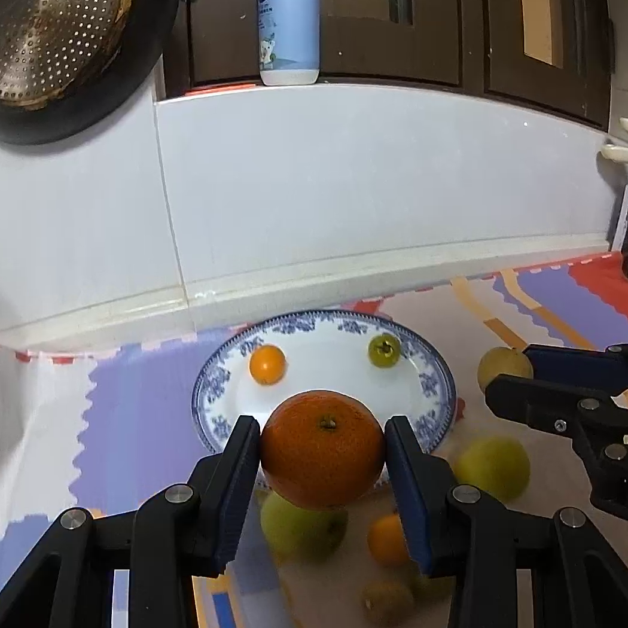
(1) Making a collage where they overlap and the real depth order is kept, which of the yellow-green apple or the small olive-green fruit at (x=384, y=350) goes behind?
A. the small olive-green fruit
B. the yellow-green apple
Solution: A
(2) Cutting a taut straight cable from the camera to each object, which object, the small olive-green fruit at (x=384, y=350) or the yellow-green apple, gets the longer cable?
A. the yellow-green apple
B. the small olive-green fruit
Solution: B
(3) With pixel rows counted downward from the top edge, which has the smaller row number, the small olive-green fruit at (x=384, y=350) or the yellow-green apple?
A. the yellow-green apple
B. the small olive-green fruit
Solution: B
